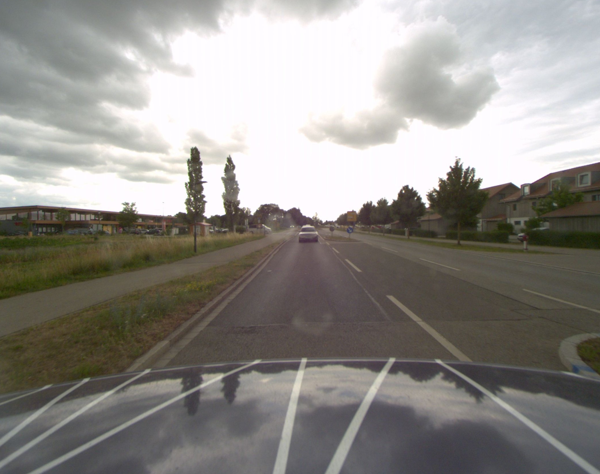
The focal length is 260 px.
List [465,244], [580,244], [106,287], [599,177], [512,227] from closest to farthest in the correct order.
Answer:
[106,287]
[580,244]
[465,244]
[599,177]
[512,227]

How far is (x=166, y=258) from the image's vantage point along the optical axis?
12.7 meters

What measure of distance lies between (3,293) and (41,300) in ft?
3.37

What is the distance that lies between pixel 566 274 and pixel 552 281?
2.07 meters

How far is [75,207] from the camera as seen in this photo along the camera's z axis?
8061 centimetres

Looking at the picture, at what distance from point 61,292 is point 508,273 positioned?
43.6ft

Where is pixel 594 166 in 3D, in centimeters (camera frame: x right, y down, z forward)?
(4048, -962, 3472)

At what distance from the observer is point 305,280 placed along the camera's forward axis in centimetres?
811

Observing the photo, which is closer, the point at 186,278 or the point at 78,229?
the point at 186,278

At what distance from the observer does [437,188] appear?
22.2 m

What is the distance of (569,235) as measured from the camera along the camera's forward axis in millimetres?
17990

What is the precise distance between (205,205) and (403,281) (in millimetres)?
51090

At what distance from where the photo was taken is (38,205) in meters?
69.8

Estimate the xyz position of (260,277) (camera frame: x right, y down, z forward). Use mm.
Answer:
(-1295, 1314, 8588)

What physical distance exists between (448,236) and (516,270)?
28544 millimetres

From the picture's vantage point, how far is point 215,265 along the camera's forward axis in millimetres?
11347

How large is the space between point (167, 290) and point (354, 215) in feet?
220

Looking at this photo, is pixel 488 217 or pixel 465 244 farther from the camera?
pixel 488 217

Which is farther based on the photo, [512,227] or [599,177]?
[512,227]

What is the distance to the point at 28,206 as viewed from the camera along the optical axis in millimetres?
69792

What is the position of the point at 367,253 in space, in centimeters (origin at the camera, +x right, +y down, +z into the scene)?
(384, 92, 1472)

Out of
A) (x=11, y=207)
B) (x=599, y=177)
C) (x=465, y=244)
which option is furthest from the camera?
(x=11, y=207)

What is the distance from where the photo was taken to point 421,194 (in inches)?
1307
